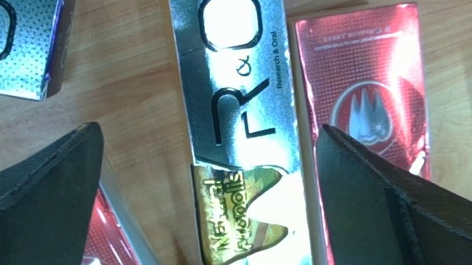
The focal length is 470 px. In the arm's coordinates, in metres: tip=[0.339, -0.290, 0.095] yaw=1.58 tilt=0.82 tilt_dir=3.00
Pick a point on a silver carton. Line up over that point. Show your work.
Silver carton: at (239, 128)
Where the gripper would land: (192, 119)
Error right in the picture ≈ 0.019 m
Error up in the picture ≈ -0.003 m
Picture right, in the arm's axes = (cos(yaw), sin(yaw)) = (cos(1.58), sin(1.58)) = (-0.009, 1.000)
Picture up, in the arm's axes = (-sin(yaw), cos(yaw)) = (-1.000, -0.009)
Move = error right × picture right + error up × picture up = 0.019 × (-0.009, 1.000) + (-0.003) × (-1.000, -0.009) = (0.003, 0.019) m
New position = tip + move = (0.339, -0.290) + (0.003, 0.019) = (0.342, -0.271) m
Length of the move = √(0.003² + 0.019²) = 0.019 m
Lined up already (within 0.02 m)? 0.019 < 0.02, so yes
